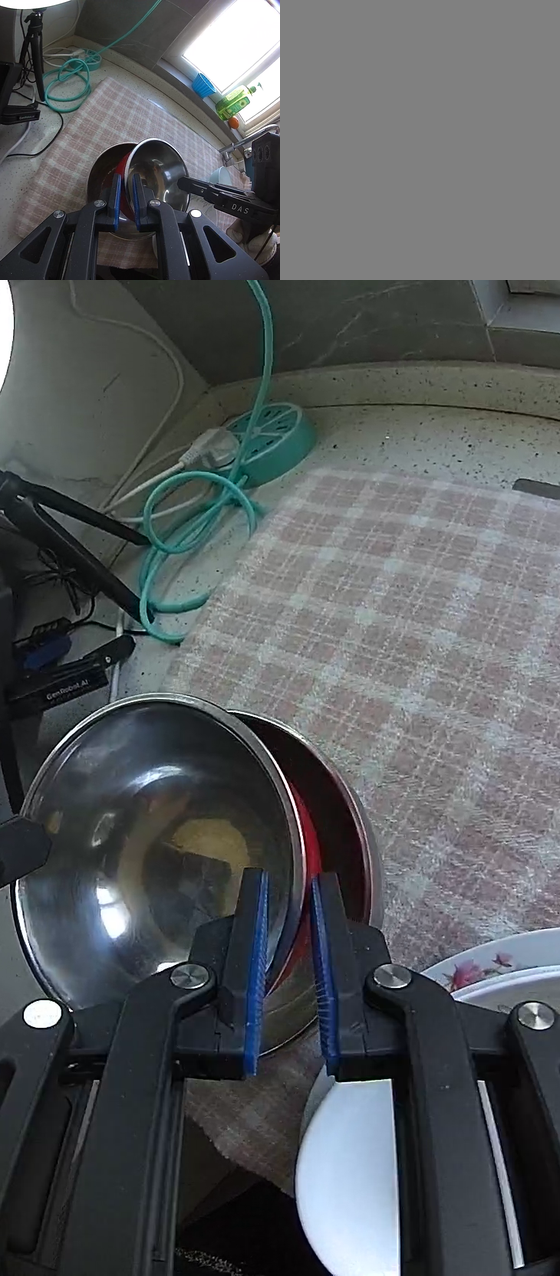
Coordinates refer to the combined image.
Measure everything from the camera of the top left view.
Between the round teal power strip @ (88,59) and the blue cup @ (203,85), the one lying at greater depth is the blue cup.
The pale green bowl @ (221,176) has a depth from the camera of 14.6 in.
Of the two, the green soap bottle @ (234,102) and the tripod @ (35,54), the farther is the green soap bottle.
